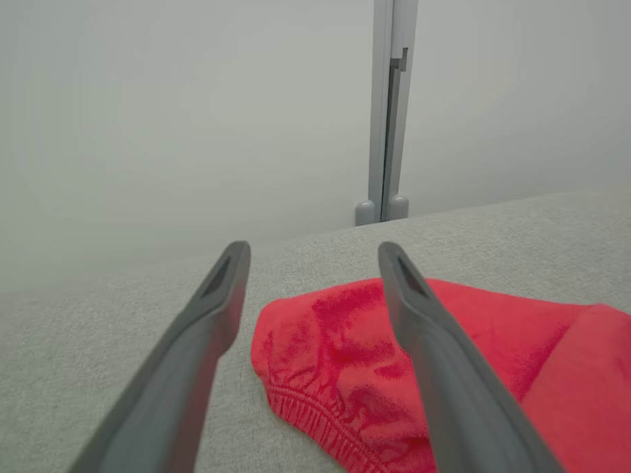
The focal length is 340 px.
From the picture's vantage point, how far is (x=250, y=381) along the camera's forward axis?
208 mm

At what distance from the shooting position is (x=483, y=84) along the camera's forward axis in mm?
573

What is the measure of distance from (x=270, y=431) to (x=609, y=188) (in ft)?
1.63

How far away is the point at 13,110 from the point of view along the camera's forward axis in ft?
1.53

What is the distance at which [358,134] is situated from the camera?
0.58 metres

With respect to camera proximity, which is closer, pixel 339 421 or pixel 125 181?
pixel 339 421

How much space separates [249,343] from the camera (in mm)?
233

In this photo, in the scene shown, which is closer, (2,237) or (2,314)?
(2,314)

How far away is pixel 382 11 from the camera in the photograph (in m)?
0.48

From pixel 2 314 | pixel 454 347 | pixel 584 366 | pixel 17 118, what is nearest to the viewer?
pixel 454 347

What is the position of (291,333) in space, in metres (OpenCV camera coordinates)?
(-0.014, 0.054, 0.187)

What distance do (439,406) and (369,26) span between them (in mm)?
554

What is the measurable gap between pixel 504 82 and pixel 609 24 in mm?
212

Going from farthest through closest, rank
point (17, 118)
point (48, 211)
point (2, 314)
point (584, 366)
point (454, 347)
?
point (48, 211) → point (17, 118) → point (2, 314) → point (584, 366) → point (454, 347)

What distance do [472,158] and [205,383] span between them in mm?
698

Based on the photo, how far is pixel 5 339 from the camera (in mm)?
264

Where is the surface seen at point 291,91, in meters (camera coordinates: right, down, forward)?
(-0.038, -0.228, 0.523)

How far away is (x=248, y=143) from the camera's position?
1.822ft

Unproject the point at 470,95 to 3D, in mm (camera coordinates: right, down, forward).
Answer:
(274, -251, 580)

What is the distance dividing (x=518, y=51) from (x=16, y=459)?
771 millimetres

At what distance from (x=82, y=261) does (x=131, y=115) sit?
301mm

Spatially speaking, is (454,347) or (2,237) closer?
(454,347)

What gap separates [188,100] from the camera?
1.648 feet
